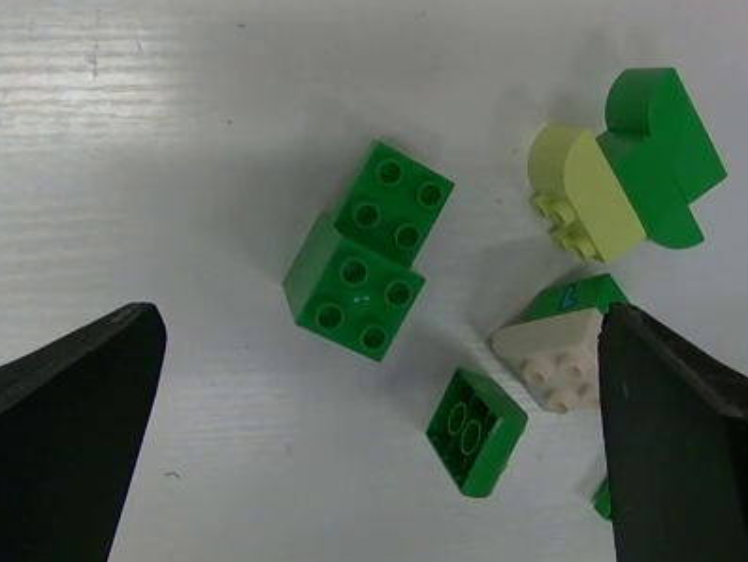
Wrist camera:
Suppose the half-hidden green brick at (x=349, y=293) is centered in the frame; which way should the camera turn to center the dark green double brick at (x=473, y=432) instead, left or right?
right

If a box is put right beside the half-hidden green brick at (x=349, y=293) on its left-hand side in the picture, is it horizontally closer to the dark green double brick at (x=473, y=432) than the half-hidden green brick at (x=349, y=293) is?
no

